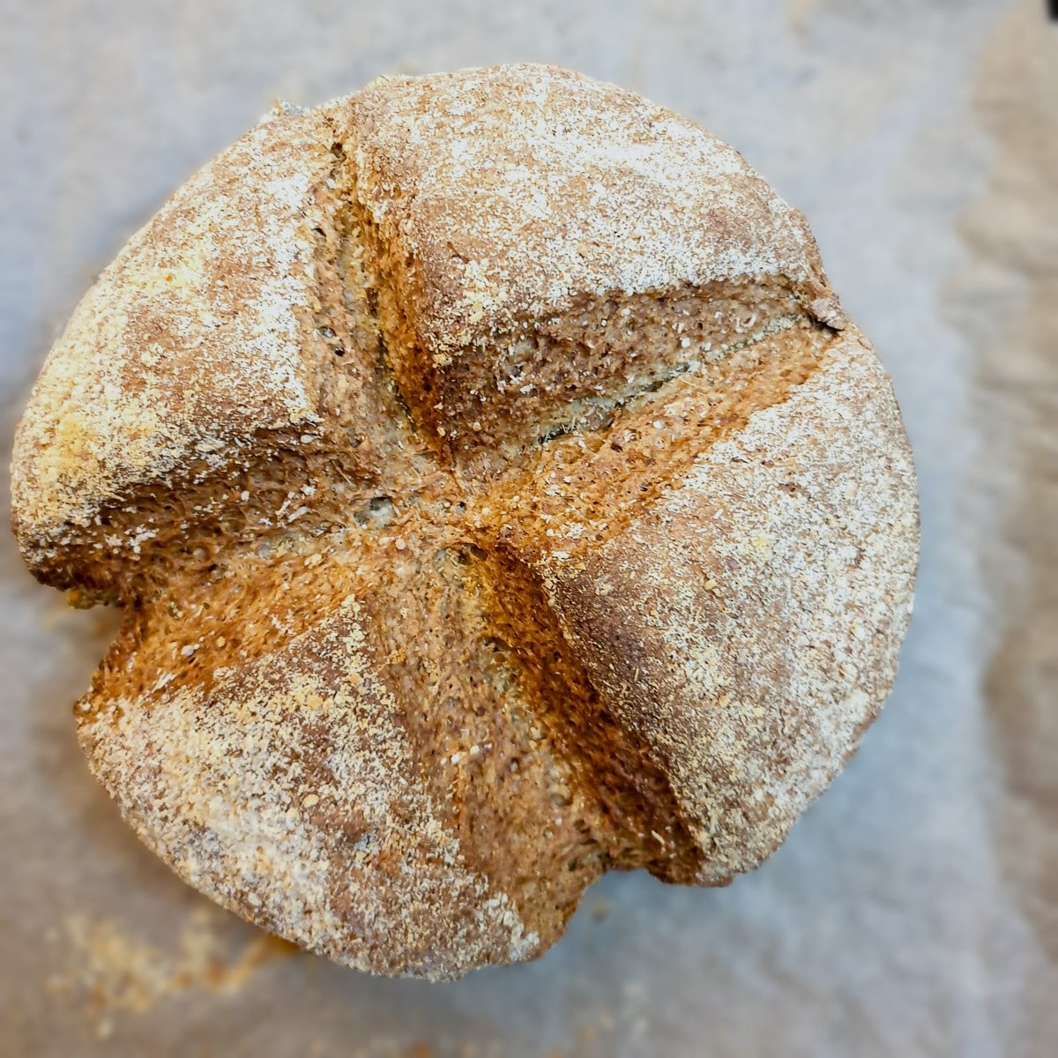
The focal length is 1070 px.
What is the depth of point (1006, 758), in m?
0.298
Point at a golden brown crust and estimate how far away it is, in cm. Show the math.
Position in the image: (444, 573)
Endpoints: (273, 929), (660, 110)
Apparent size = √((660 − 273)² + (929 − 110)²) = 906 px
True size ≈ 20.0 cm
Distance from the camera = focal length × true size / apparent size = 1070 × 20.0 / 906 = 23.6 cm
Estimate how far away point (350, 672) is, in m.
0.229
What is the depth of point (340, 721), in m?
0.229
